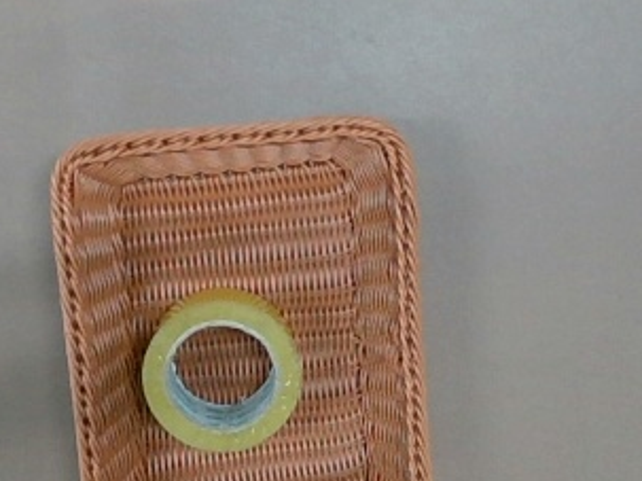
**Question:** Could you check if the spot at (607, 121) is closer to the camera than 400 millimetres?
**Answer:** no

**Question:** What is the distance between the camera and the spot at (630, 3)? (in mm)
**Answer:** In this image, the depth of the spot at (630, 3) is roughly 614 millimetres.

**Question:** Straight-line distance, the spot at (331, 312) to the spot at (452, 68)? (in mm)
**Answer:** The vector from the spot at (331, 312) to the spot at (452, 68) has a length of 204 millimetres.

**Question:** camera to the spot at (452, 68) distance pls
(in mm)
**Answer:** The spot at (452, 68) is at a depth of 612 millimetres.

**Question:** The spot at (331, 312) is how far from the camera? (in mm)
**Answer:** Measured from the camera, the spot at (331, 312) is 628 millimetres away.

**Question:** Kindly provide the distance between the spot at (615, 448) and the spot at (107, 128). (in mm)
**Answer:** The direct distance between the spot at (615, 448) and the spot at (107, 128) works out to 467 millimetres.

